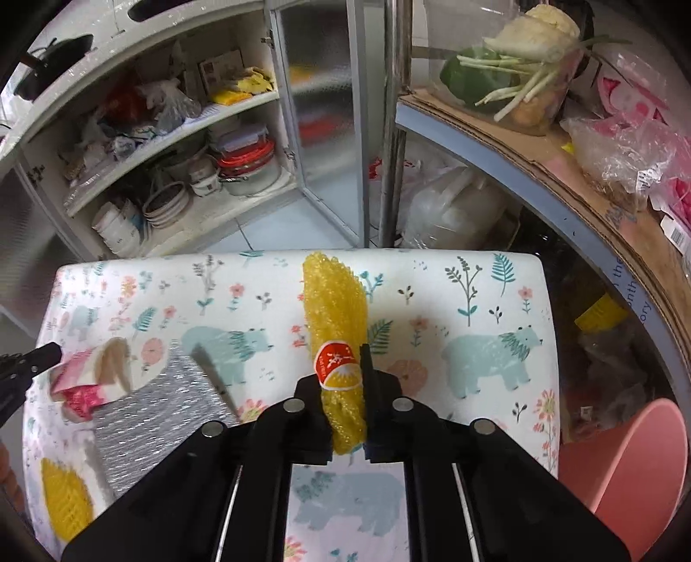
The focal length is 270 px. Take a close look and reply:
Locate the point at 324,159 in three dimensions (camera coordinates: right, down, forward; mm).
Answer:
(-57, -327, 641)

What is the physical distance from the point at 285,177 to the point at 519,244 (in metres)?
0.776

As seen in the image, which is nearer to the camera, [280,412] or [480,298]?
[280,412]

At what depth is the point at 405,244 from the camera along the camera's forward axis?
47.9 cm

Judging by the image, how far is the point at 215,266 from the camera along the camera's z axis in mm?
172

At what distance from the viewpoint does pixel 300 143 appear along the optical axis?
28.31 inches

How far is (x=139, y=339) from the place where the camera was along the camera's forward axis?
15.3 cm

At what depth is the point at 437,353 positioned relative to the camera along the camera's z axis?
0.462 ft

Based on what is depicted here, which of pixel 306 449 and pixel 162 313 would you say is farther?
pixel 162 313

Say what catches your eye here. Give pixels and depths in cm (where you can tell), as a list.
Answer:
- table [496, 276]: 15.5 cm
- yellow foam net sleeve [337, 320]
- pink tub [635, 466]

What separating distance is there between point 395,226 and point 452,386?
1.441 ft

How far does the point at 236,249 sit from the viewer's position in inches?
33.31

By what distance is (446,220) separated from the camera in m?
0.376

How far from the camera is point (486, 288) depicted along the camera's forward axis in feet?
0.502

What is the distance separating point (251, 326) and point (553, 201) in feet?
0.953

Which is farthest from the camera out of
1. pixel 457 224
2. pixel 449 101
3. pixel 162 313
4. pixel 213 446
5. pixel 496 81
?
pixel 457 224

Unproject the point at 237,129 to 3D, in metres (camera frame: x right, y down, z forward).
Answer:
(-0.394, -0.561, 0.786)

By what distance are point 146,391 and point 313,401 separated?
5.11 inches
